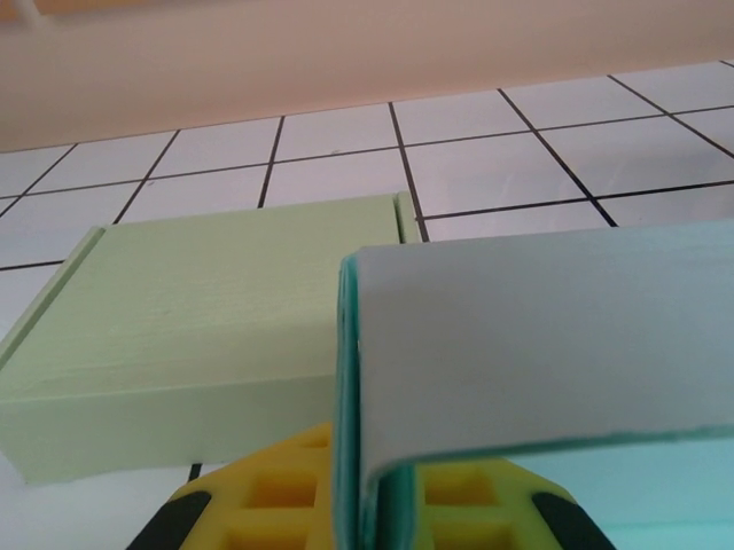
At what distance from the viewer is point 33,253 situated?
0.934 feet

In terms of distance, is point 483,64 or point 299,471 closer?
point 299,471

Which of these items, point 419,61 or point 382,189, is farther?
point 419,61

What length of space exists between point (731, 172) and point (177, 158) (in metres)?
0.388

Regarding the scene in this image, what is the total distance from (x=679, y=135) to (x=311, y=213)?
0.269m

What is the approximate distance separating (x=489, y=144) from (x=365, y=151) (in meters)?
0.091

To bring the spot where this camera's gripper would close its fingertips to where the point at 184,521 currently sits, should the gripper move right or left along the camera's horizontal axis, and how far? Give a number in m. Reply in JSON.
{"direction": "left", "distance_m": 0.024}

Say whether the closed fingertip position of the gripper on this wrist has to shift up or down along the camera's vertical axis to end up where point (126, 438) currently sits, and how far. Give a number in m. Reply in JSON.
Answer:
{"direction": "down", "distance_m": 0.021}

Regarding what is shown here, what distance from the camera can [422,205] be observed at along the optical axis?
0.906 feet

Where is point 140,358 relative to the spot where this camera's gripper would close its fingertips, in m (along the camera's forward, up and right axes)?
(0.056, 0.007, -0.076)

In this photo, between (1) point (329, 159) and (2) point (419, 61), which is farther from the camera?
(2) point (419, 61)

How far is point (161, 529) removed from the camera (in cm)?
5.5

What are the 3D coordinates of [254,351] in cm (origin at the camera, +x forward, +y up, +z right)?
(14.6, -2.4, -3.6)

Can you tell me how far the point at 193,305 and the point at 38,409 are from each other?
0.057 m

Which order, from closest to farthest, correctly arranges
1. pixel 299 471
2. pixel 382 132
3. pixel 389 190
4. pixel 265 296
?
pixel 299 471 → pixel 265 296 → pixel 389 190 → pixel 382 132

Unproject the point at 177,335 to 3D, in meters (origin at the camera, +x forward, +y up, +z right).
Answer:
(0.155, -0.020, -0.064)

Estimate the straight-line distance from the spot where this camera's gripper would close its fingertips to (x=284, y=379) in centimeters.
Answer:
5.0

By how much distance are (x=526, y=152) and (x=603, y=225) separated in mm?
94

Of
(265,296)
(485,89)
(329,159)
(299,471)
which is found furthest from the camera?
(485,89)

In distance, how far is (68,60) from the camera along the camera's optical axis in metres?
0.418

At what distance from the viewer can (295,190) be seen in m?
0.308

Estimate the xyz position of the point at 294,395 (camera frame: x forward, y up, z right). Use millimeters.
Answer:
(141, -37, -22)

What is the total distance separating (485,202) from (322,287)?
0.476 feet

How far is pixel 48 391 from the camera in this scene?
0.143m

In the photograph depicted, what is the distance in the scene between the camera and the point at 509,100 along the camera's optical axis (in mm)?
390

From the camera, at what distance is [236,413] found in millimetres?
145

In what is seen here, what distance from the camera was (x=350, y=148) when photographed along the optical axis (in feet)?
1.149
